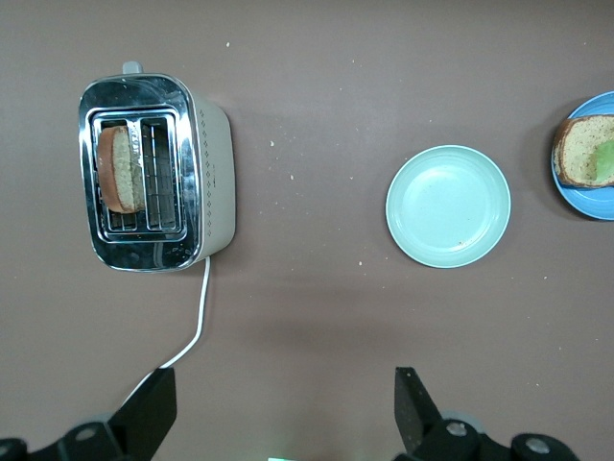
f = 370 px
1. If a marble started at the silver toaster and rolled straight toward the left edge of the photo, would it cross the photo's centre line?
no
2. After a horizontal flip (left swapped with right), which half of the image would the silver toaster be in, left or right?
right
